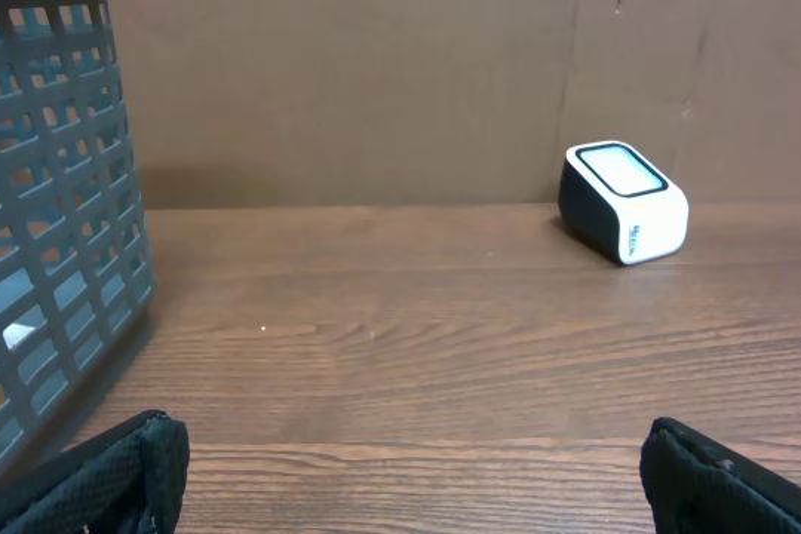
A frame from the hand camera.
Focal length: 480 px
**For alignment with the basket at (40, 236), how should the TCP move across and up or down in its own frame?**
19.3 centimeters left, 2.3 centimeters down

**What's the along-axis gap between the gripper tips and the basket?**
16.1 centimeters

